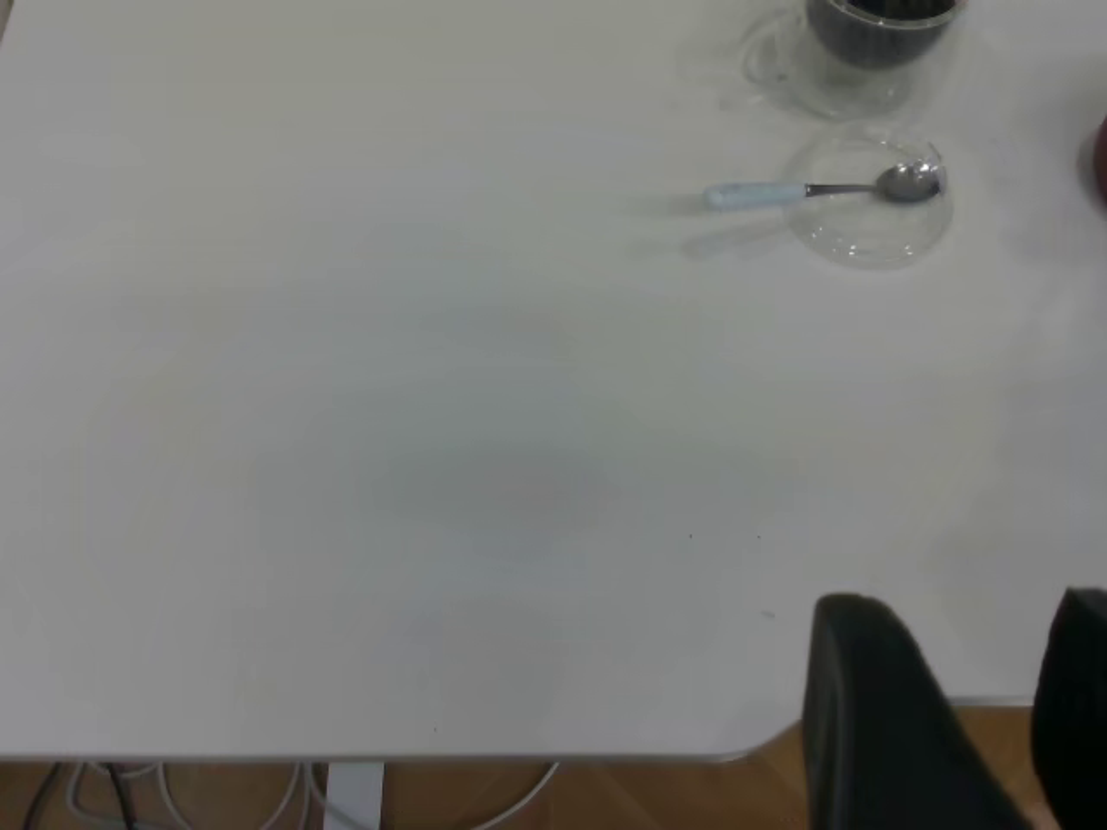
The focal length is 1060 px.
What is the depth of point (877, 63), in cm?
55.9
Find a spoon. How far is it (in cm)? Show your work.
Location: (912, 182)
Edges: (704, 201), (942, 180)
Size in the image = √((942 - 704)² + (201 - 180)²) = 239 px
Physical size ≈ 12.7 cm
Distance = focal length × physical size / size in the image = 1060 × 12.7 / 239 = 56.3 cm
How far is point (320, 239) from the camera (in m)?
0.549
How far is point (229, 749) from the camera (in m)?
0.444
